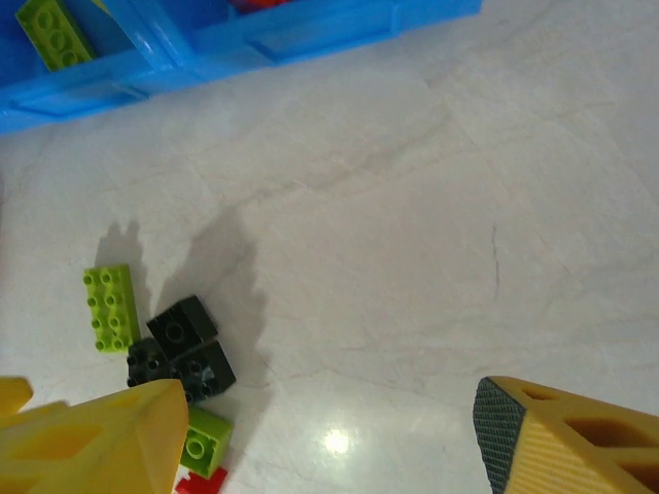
farther from camera: the blue containers @ column 310, row 42 or the surface at column 301, row 181? Answer: The surface at column 301, row 181.
farther from camera: the surface at column 154, row 319 or the surface at column 617, row 391? Answer: The surface at column 154, row 319.
farther from camera: the surface at column 360, row 455 or the surface at column 525, row 73? Answer: The surface at column 360, row 455.
Estimate the camera's range to the surface at column 347, row 258. Answer: 0.253 meters.
What distance is the surface at column 231, row 407 from the camera at? Answer: 0.285 meters.
Please compute the straight-line distance between the blue containers @ column 310, row 42 and the surface at column 617, row 391. Answer: 0.256 meters.
